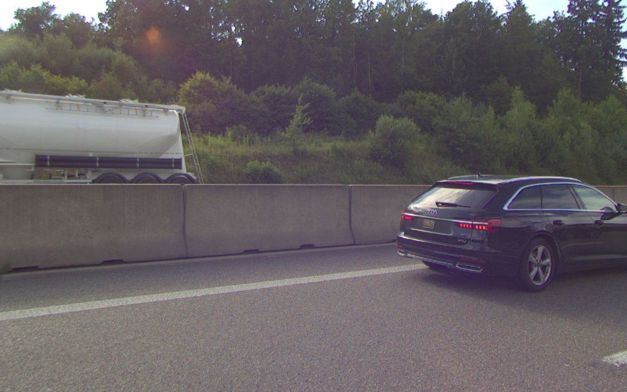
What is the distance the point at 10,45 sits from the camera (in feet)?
154

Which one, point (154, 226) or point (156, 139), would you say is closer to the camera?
point (154, 226)

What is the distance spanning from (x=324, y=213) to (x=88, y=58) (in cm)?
5315

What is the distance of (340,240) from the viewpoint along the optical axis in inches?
379

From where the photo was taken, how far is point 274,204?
29.3ft

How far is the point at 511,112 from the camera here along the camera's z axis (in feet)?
168

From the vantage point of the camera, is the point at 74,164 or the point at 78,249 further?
the point at 74,164

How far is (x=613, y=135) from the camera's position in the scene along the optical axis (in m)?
62.0

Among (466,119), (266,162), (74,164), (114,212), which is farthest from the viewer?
(466,119)

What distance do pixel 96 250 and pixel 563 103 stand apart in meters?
69.3

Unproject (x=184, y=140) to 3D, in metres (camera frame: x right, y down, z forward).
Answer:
(-5.05, -2.09, 18.50)

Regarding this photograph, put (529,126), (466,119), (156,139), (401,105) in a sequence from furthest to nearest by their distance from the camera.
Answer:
(401,105)
(529,126)
(466,119)
(156,139)

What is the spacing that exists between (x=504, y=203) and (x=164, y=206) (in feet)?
16.6

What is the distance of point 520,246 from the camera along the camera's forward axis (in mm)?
6102

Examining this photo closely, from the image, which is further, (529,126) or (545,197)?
(529,126)

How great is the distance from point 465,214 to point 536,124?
52.4 meters

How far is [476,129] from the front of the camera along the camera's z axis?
46223 mm

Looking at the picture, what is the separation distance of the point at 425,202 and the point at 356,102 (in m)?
44.8

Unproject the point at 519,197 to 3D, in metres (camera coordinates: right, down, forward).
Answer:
(2.44, 0.02, 5.89)

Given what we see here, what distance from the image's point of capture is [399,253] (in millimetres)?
6676

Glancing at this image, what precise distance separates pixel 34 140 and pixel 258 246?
450 inches

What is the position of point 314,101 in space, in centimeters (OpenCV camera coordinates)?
(5, -882, 4662)

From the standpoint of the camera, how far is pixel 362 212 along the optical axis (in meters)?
10.1
